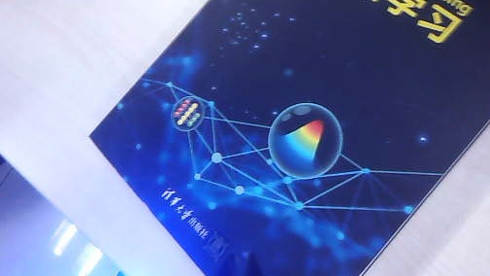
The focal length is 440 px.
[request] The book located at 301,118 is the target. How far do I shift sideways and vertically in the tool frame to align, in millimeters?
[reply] Right: 15 mm / down: 82 mm
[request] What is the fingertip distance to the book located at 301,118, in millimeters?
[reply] Approximately 187 mm
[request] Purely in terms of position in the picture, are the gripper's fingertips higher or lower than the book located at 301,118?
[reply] Lower
